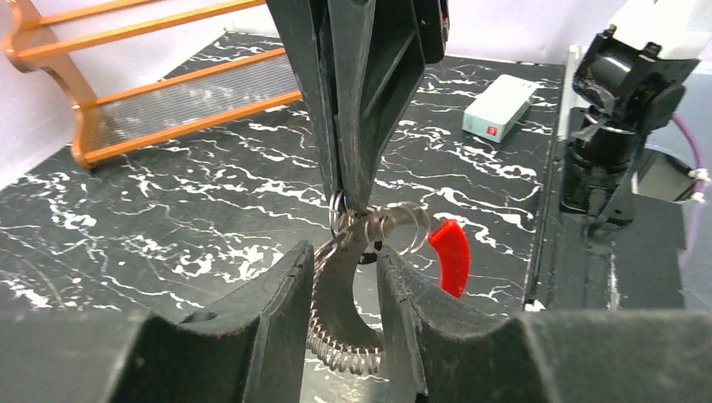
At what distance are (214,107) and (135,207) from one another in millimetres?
222

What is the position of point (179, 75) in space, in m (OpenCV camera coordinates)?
(-0.336, -0.257, 0.713)

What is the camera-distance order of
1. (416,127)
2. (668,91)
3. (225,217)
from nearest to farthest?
(668,91)
(225,217)
(416,127)

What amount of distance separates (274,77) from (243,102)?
0.080m

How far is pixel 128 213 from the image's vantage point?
464 mm

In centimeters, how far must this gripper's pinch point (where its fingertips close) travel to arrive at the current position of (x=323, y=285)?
1.8

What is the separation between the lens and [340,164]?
0.141 meters

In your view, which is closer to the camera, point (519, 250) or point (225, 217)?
point (519, 250)

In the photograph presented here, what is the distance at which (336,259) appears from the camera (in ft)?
0.490

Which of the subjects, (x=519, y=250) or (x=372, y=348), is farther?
(x=519, y=250)

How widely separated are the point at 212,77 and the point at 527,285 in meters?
0.610

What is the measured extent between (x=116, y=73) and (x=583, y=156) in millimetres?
755

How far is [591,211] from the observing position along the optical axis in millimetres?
377

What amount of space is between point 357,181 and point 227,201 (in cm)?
35.5

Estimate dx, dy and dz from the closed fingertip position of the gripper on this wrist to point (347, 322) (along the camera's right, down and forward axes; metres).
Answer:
(0.001, 0.033, 0.007)

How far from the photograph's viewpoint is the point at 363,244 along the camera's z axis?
0.150m

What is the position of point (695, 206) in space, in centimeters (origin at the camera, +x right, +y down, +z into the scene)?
(37.0, 0.2, 38.4)

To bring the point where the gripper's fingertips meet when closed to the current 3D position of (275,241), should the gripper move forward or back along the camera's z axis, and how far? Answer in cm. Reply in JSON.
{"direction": "forward", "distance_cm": 26.0}

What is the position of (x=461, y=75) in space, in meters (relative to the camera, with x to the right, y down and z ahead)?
(0.189, -0.219, 0.609)

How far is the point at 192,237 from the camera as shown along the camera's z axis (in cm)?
42.6

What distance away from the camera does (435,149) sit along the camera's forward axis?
1.601 ft

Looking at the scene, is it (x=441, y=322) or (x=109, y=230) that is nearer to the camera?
(x=441, y=322)

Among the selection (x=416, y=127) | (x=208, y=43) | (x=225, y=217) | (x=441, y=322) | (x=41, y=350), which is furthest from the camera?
(x=208, y=43)

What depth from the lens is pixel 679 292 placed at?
0.323 m

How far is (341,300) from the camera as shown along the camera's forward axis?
0.155 m

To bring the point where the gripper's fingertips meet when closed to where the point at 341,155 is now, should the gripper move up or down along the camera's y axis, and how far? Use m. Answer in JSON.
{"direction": "up", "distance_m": 0.037}

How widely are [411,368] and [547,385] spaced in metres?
0.042
